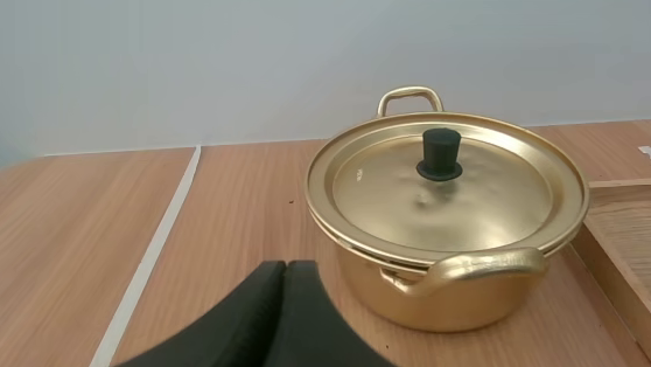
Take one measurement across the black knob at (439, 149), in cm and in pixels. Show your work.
Real size ~ 3.1 cm
Edge pixels: (439, 129), (439, 180)
Size in the image = 180 - 129 = 51 px
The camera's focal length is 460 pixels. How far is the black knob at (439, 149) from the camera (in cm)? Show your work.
Distance from the camera = focal length * real size / size in the image = 460 * 3.1 / 51 = 28.0 cm
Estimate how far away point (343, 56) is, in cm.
45.3
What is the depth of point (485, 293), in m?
0.237
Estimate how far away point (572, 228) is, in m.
0.230
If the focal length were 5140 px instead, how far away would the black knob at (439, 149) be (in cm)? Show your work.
Distance from the camera = focal length * real size / size in the image = 5140 * 3.1 / 51 = 312.4 cm
